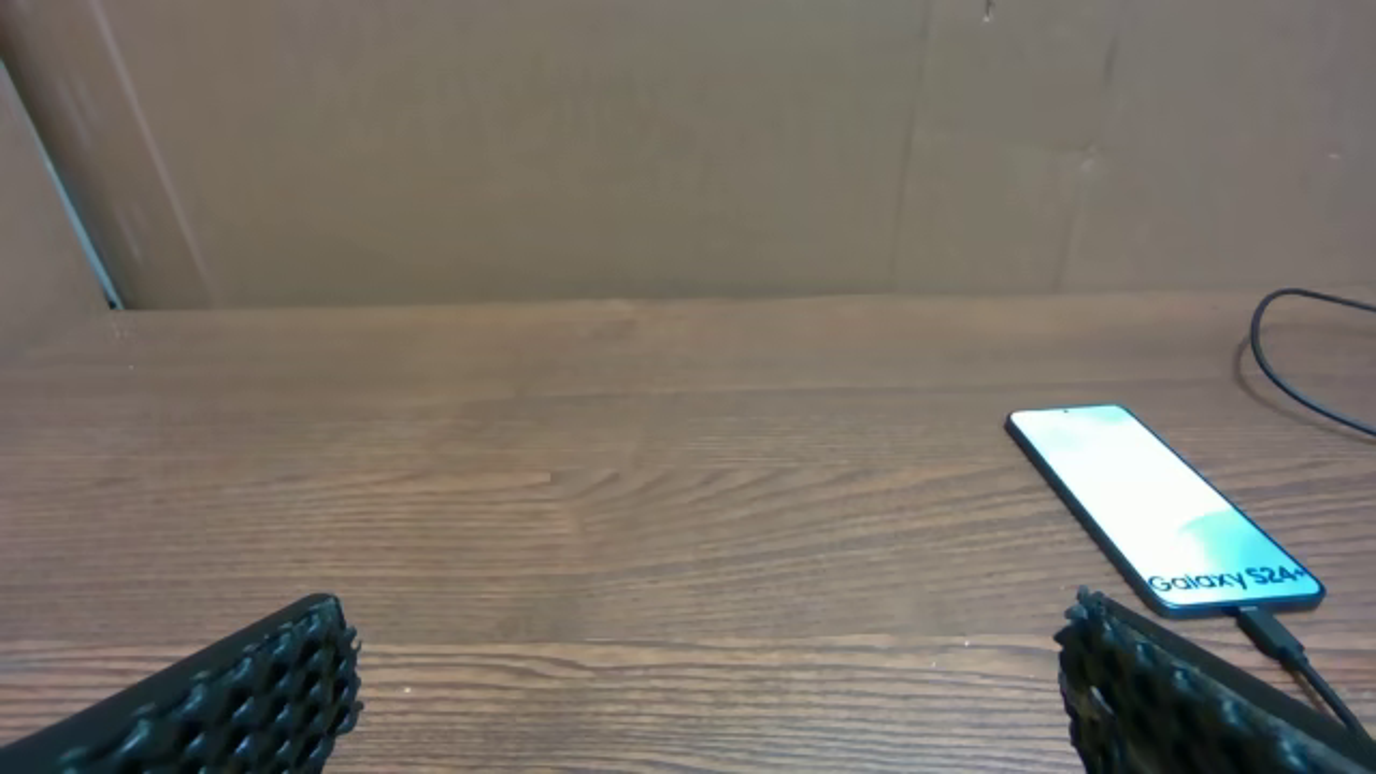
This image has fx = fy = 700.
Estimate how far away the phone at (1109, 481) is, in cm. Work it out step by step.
Physical size ≈ 15.2 cm
Opposite edges: (1031, 410), (1251, 609)
Size in the image = √((1251 − 1031)² + (609 − 410)²) = 297 px
Depth = focal length × physical size / size in the image = 700 × 15.2 / 297 = 35.8 cm
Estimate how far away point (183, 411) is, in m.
0.475
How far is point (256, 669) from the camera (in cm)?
7.4
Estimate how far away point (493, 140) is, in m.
0.564
